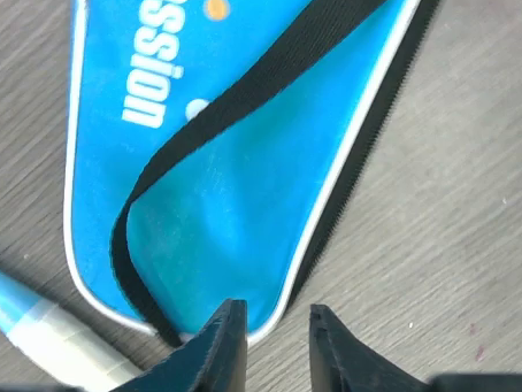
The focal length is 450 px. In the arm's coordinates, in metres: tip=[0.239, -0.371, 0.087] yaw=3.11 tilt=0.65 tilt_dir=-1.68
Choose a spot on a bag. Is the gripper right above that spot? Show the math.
Bag: at (265, 82)
Where the gripper would land: (269, 262)
Gap right in the picture ~ -0.003 m
Gap up in the picture ~ 0.080 m
Picture right, in the arm's axes = (cos(yaw), sin(yaw)) = (cos(3.11), sin(3.11)) = (-1.000, 0.032)
Picture up, in the arm's axes = (-sin(yaw), cos(yaw)) = (-0.032, -1.000)
Move = gap right * picture right + gap up * picture up = -0.003 * (-1.000, 0.032) + 0.080 * (-0.032, -1.000) = (0.000, -0.080) m
Goal = tip + move = (0.239, -0.371) + (0.000, -0.080) = (0.239, -0.451) m
Distance to move = sqrt(0.000**2 + (-0.080)**2) = 0.080 m
Lined up (within 0.02 m)? 0.080 >= 0.02, so no
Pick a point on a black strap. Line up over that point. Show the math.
Black strap: at (346, 1)
Where the gripper would land: (269, 262)
Gap right in the picture ~ 0.031 m
Gap up in the picture ~ 0.112 m
Picture right, in the arm's axes = (cos(yaw), sin(yaw)) = (cos(3.11), sin(3.11)) = (-1.000, 0.032)
Picture up, in the arm's axes = (-sin(yaw), cos(yaw)) = (-0.032, -1.000)
Move = gap right * picture right + gap up * picture up = 0.031 * (-1.000, 0.032) + 0.112 * (-0.032, -1.000) = (-0.035, -0.111) m
Goal = tip + move = (0.239, -0.371) + (-0.035, -0.111) = (0.204, -0.482) m
Distance to move = sqrt((-0.035)**2 + (-0.111)**2) = 0.116 m
Lined up already (within 0.02 m)? 0.116 >= 0.02, so no
